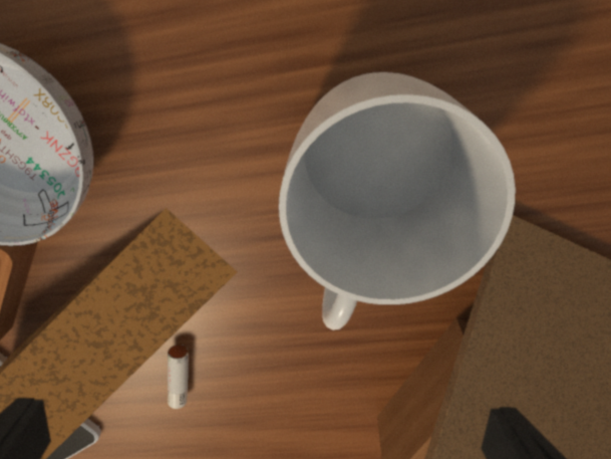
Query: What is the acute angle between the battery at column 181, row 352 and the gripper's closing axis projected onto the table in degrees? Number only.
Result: 85
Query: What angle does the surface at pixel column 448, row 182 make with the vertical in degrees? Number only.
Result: 8
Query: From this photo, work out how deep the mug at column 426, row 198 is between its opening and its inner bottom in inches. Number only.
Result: 3
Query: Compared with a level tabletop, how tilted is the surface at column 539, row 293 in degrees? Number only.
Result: 37
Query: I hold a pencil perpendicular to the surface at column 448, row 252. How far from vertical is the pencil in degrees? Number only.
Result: 89
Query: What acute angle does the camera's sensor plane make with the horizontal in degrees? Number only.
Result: 28
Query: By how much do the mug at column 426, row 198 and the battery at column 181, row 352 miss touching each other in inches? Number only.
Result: 5
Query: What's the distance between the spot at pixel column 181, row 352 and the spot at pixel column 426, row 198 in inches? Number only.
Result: 8
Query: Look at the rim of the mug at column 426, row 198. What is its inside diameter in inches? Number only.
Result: 3
